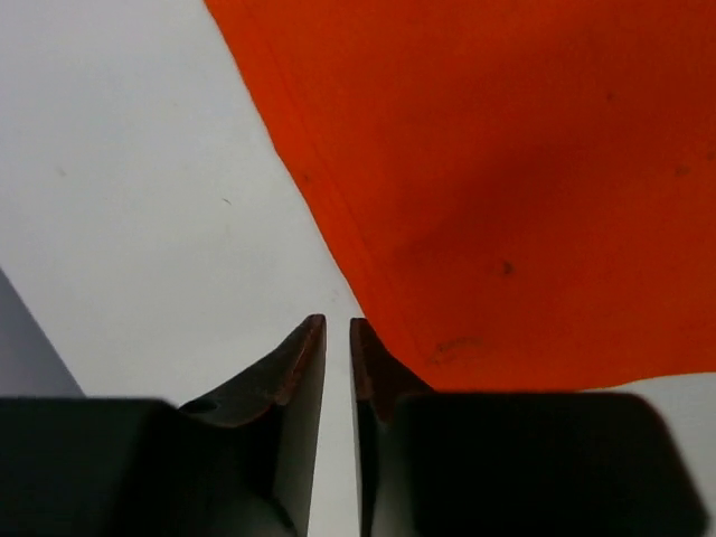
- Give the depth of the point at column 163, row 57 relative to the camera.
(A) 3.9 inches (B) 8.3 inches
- B
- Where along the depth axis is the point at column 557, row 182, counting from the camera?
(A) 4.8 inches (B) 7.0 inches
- B
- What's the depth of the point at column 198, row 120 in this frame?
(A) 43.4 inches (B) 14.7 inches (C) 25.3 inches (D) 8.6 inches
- D
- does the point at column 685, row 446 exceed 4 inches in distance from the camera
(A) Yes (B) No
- A
